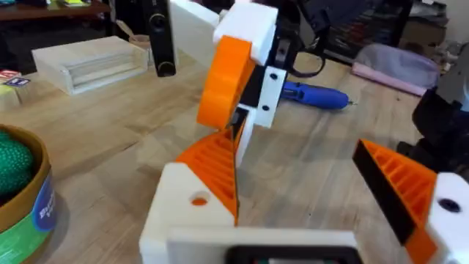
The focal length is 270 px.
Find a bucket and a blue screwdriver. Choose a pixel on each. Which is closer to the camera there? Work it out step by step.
Bucket: at (28, 221), depth ≈ 22.8 cm
Blue screwdriver: at (326, 98), depth ≈ 60.6 cm
Depths: 22.8 < 60.6
Answer: bucket
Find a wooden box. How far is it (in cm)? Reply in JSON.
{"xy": [80, 66], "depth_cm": 52.6}
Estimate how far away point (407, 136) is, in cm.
57.9
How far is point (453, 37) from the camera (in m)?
2.016
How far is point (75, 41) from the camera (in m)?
2.573
